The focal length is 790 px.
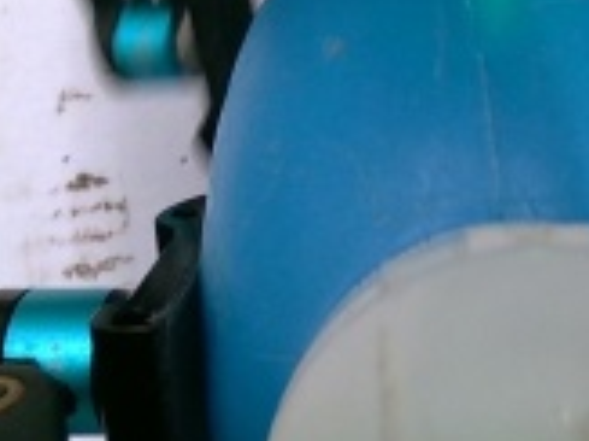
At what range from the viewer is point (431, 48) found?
0.257ft

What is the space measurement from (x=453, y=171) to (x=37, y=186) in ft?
0.911

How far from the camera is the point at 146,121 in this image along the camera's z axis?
1.039 ft

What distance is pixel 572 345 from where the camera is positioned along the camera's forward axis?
2.24 inches

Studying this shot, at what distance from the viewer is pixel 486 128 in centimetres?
7.3

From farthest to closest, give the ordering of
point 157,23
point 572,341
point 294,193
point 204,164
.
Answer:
point 204,164
point 157,23
point 294,193
point 572,341

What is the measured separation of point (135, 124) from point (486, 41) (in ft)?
0.832

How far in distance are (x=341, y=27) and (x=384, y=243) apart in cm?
2.6

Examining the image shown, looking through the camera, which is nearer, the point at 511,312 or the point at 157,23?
the point at 511,312

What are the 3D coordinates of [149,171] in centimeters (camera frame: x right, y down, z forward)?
(-5.5, -1.9, 31.8)

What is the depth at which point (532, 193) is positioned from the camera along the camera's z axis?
7.0cm

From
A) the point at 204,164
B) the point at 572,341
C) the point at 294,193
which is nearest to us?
the point at 572,341

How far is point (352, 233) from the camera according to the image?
74 millimetres

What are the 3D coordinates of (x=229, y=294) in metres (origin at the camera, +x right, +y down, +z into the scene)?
(-0.007, 0.008, 0.084)

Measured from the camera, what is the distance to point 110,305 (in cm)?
8.8

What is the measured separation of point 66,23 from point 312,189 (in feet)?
0.882

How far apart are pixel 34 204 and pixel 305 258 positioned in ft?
0.884

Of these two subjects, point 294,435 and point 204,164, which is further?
point 204,164

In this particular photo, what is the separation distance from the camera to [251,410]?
8.0 cm

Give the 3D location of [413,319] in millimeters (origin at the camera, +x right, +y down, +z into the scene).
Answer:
(9, 8, 59)

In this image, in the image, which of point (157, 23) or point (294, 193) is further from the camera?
point (157, 23)

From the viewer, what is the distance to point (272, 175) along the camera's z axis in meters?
0.081
